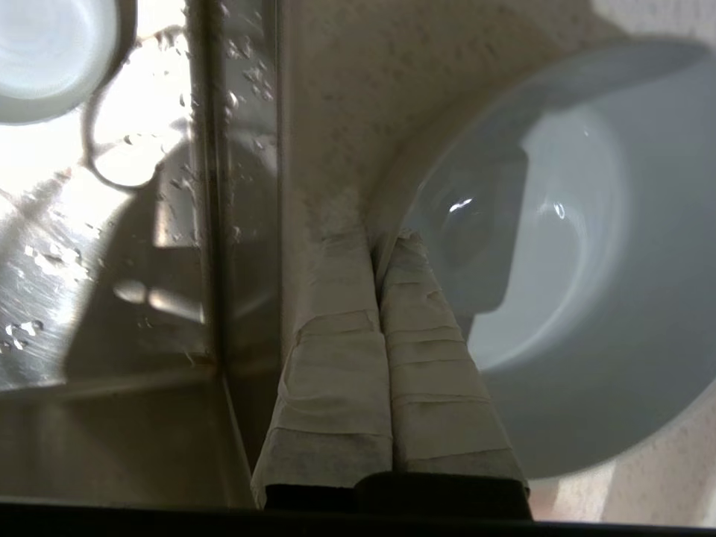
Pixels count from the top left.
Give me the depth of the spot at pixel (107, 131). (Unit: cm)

30.5

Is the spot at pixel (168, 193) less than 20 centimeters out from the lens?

No

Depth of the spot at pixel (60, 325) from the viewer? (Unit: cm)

33.9

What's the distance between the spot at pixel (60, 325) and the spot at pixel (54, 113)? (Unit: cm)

15.2

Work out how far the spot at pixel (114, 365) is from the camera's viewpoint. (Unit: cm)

36.0

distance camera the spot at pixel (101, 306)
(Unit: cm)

34.4

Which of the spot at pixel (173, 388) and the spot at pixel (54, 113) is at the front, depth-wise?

spot at pixel (54, 113)

